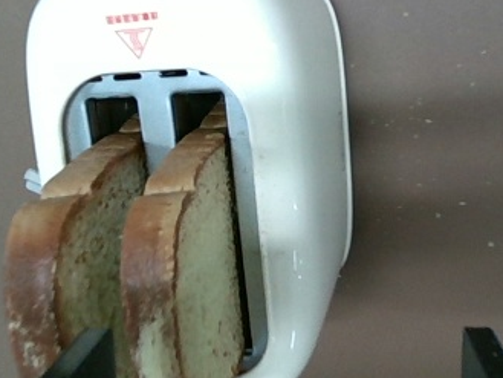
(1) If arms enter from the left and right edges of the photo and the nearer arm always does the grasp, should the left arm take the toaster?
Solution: Yes.
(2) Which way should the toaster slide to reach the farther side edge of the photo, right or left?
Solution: Right.
